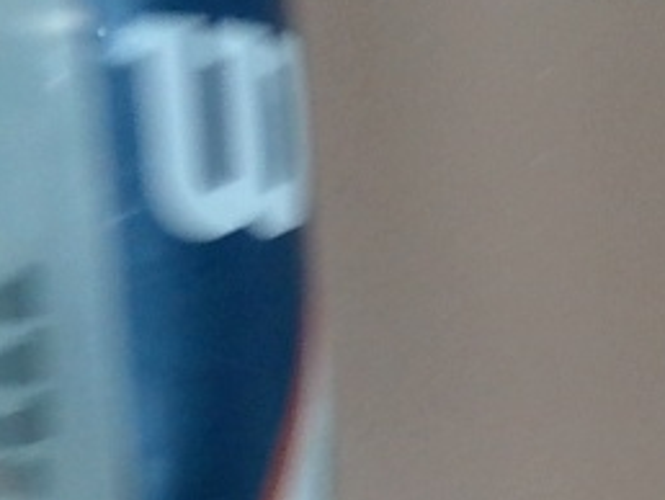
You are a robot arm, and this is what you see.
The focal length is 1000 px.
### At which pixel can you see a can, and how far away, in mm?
x=101, y=457, 140 mm

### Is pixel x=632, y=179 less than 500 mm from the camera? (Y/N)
Y

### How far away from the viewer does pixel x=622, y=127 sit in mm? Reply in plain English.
Maybe 264 mm.

